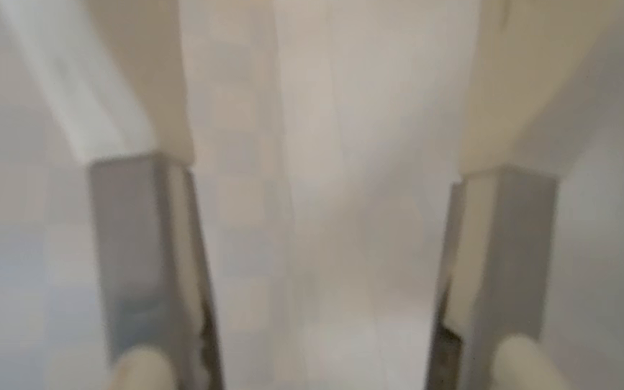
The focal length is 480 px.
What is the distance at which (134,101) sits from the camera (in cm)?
5.9

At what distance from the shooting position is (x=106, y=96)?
2.30 inches

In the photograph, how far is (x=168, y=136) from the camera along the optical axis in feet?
0.205

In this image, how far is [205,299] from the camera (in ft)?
0.217

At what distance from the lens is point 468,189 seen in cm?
6.6
